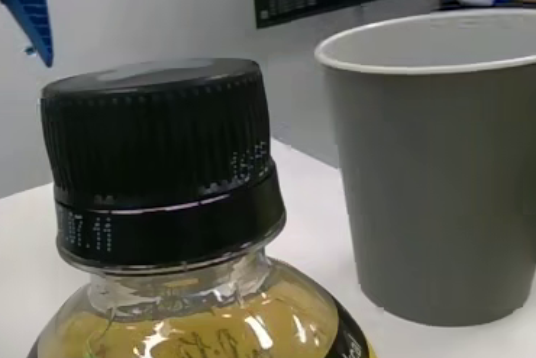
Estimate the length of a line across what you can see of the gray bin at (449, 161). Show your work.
True span ≈ 28.8 cm
Edges: (441, 14), (459, 325)
Span in the image = √((459 - 441)² + (325 - 14)²) = 312 px
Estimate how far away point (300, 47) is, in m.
2.026
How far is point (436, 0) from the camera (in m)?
2.201
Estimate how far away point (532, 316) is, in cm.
47.9
